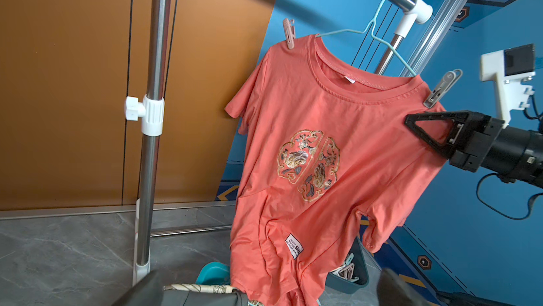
Looking at the image, the grey clothespin located at [440, 87] is positioned relative to the pink clothespin located at [288, 33] in this vertical direction: down.
In the photo, the grey clothespin located at [440, 87] appears, relative to the pink clothespin located at [288, 33], more to the right.
